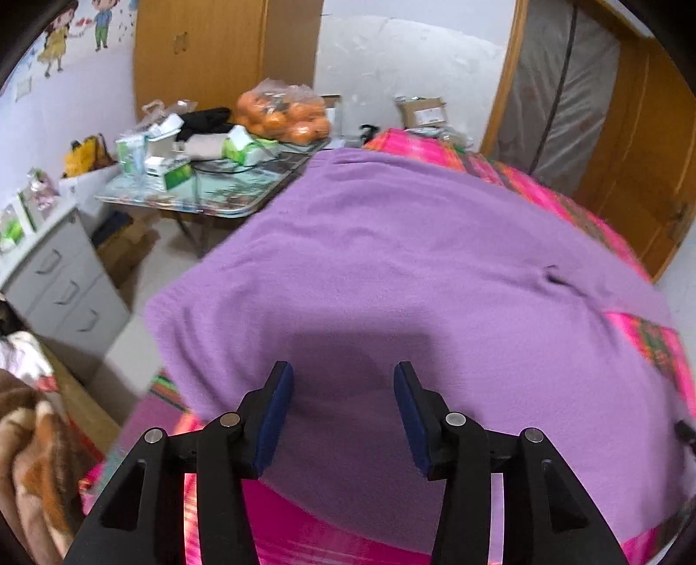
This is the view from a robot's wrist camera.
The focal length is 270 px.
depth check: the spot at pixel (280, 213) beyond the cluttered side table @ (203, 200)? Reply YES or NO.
NO.
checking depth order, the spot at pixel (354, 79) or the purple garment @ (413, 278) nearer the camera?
The purple garment @ (413, 278).
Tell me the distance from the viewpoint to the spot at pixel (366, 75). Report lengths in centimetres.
111.0 centimetres.
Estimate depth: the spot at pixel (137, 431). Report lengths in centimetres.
9.1 centimetres.
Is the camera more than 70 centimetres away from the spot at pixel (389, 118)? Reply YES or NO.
YES.
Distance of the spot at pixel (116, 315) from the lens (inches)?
30.8 inches.
